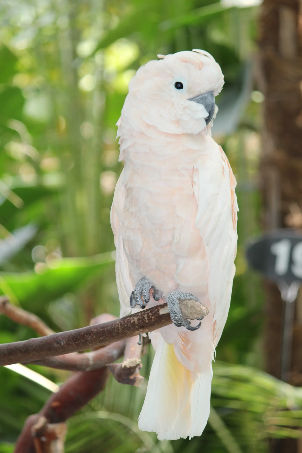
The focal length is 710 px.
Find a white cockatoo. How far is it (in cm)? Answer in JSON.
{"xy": [176, 231], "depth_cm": 83.8}
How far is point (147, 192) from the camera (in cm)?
82.7
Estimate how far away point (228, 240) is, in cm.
83.4
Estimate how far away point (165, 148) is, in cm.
81.0
